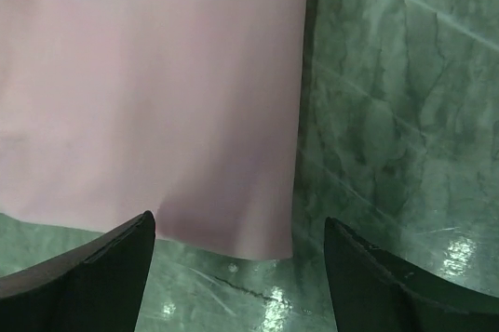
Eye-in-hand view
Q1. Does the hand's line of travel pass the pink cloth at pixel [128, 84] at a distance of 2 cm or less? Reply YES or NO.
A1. NO

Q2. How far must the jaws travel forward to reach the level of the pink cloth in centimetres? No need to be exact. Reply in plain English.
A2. About 6 cm along the axis.

